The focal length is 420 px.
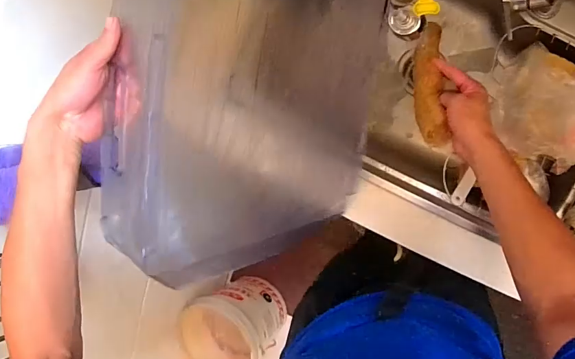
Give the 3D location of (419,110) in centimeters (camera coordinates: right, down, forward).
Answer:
(18.0, -9.5, 55.1)

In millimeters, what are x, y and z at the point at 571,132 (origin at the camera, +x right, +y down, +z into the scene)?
(379, -58, 470)

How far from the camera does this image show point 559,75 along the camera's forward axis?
0.490 metres

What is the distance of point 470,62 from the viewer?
835 mm

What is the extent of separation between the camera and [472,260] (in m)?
0.627

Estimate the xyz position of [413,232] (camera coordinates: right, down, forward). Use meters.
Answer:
(0.199, 0.088, 0.650)

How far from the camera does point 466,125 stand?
492 mm

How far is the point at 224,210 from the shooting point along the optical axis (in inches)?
23.13

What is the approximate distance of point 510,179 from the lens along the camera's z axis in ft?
1.406

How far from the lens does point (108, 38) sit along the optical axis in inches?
14.61

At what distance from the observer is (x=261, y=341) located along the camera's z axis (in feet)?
4.393

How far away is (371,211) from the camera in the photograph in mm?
666
